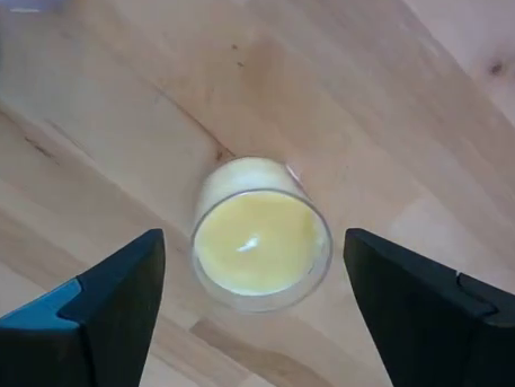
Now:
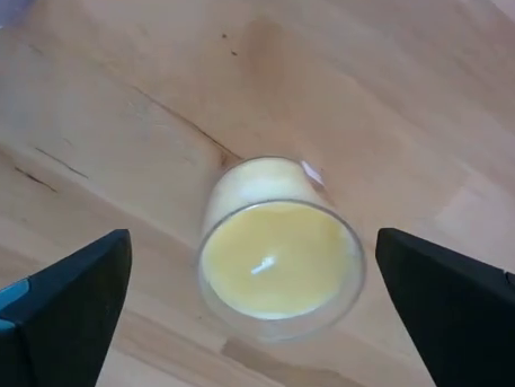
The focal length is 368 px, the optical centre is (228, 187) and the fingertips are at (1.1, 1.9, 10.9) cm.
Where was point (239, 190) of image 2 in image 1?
[233, 179]
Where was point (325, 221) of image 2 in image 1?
[303, 213]
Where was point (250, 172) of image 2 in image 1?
[243, 166]
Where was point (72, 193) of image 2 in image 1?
[74, 167]
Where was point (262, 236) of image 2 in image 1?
[249, 221]
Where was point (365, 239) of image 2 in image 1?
[333, 234]
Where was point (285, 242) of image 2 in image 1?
[267, 227]
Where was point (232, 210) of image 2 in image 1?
[228, 194]
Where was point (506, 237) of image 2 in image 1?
[446, 249]
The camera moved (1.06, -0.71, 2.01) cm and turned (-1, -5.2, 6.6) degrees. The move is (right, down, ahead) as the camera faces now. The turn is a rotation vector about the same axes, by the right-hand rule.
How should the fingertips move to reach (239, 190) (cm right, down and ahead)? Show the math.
Same point in image 1: (233, 179)
Lens distortion: small
Without the rotation = (233, 179) rotated by (1, 5.2, -6.6) degrees = (265, 170)
Shift in x = 265 - 239 = 26 px
Pixels from centre = 265 - 228 = 37 px
Depth = (focal length · move right - pixels from centre · move ahead) / shift = (368 · 1.06 - 37 · 2.01) / 26 = (390.08 - 74.37) / 26 = 315.71 / 26 = 12.1 cm
Right of the camera = (x - centre x) · depth / focal length = (239 - 228) · 12.1 / 368 = 0.4 cm
Down from the camera = (y - centre y) · depth / focal length = (190 - 187) · 12.1 / 368 = 0.1 cm
From the fingertips = (right, down, depth) - fingertips = (0.4, 0.1, 12.1) - (1.1, 1.9, 10.9) = (-0.7, -1.8, 1.2) cm
Between the fingers? no
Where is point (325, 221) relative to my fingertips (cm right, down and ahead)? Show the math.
Same point in image 1: (303, 213)
Lens distortion: small
Without the rotation = (303, 213) rotated by (1, 5.2, -6.6) degrees = (341, 196)
Shift in y = 196 - 221 = -25 px
Pixels from centre = 196 - 187 = 9 px
Depth = (focal length · move down - pixels from centre · move ahead) / shift = (368 · (-0.71) - 9 · 2.01) / (-25) = (-261.28 - 18.09) / (-25) = -279.37 / (-25) = 11.2 cm
Right of the camera = (x - centre x) · depth / focal length = (325 - 228) · 11.2 / 368 = 3.0 cm
Down from the camera = (y - centre y) · depth / focal length = (221 - 187) · 11.2 / 368 = 1.0 cm
From the fingertips = (right, down, depth) - fingertips = (3.0, 1.0, 11.2) - (1.1, 1.9, 10.9) = (1.9, -0.9, 0.3) cm
Between the fingers? maybe
